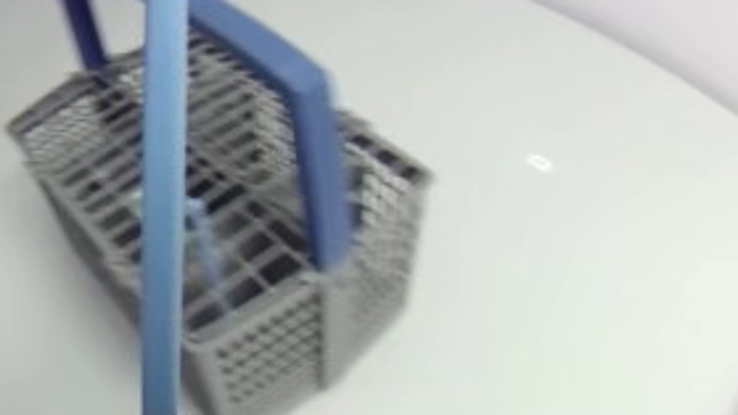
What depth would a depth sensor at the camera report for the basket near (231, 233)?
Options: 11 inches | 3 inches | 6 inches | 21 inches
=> 11 inches
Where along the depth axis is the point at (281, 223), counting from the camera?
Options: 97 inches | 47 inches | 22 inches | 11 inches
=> 11 inches
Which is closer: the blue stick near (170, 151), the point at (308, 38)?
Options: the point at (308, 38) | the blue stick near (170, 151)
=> the blue stick near (170, 151)
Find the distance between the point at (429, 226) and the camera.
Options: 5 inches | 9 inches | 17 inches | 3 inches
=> 17 inches
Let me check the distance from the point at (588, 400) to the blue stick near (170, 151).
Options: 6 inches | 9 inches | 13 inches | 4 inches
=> 13 inches
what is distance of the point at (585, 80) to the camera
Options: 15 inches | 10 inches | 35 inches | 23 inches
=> 23 inches
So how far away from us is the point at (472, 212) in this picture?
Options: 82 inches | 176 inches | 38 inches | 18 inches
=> 18 inches
